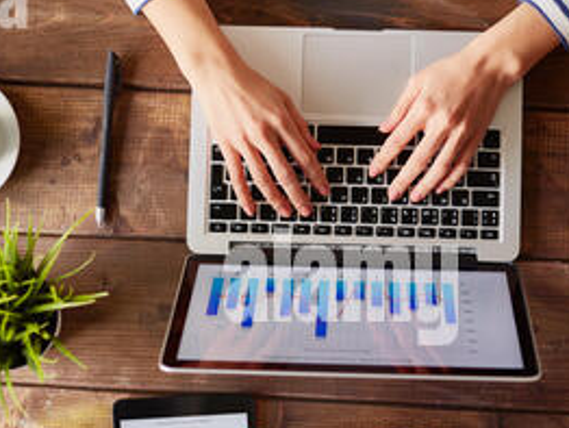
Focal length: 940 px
I need to know if the laptop at 352,235 is closer than 20 inches to the camera. Yes or no?
No
I need to know if the laptop keyboard at 368,196 is closer than 80 inches to the camera. Yes or no?
Yes
I need to know if the point at 461,70 is closer than 70 inches to the camera. Yes or no?
Yes
I need to know if the point at 248,183 is closer than 20 inches to the camera. Yes or no?
No
I need to know if the point at 114,3 is closer than 20 inches to the camera. Yes or no?
No
I need to know if the point at 302,263 is closer than 53 inches to the camera. Yes or no?
Yes
Distance between the laptop at 352,235 and the laptop keyboard at 368,196 please
About 1.6 inches apart.
I want to know how far the point at 248,183 is from the point at 461,70.
About 8.8 inches.
